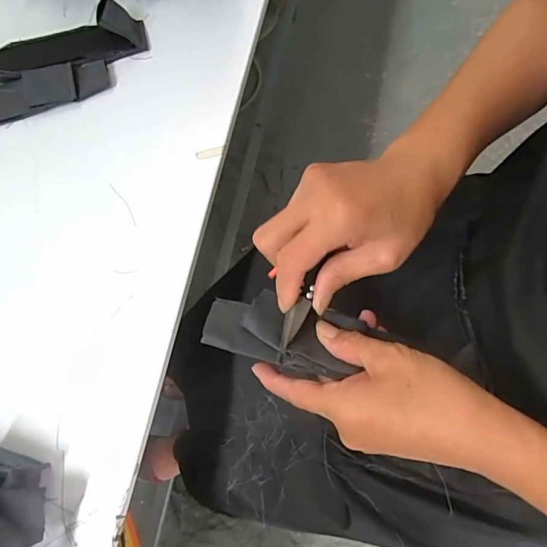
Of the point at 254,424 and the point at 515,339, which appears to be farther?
the point at 254,424

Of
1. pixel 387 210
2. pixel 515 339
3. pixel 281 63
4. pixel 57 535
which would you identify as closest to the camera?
pixel 387 210

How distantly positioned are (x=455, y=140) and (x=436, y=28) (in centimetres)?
140.5

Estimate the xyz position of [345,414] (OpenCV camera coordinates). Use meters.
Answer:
(0.037, 0.076, 0.234)

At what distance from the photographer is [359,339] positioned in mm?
265

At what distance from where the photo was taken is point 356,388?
0.773ft

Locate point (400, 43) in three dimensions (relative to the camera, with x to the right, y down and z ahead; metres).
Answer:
(0.399, -0.740, 1.377)

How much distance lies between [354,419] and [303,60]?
1.315m

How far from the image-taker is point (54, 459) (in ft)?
1.068

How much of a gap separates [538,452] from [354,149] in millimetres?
1178

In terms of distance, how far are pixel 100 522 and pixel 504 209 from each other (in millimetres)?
376

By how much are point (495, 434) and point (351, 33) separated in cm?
142.4

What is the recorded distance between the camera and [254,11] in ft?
1.553

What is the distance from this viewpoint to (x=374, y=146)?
130.0 centimetres

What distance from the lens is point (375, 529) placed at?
15.82 inches

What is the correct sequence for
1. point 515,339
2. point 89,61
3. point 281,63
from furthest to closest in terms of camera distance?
point 281,63 → point 89,61 → point 515,339

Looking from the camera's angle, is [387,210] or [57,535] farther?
[57,535]

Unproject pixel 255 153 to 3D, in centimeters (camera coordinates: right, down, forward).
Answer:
(-5.6, -33.6, 116.0)

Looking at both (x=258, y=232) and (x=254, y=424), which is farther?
(x=254, y=424)

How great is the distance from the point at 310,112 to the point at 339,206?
1185 mm

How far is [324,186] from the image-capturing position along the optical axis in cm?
23.6

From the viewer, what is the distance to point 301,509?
1.402ft

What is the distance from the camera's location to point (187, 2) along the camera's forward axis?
18.26 inches
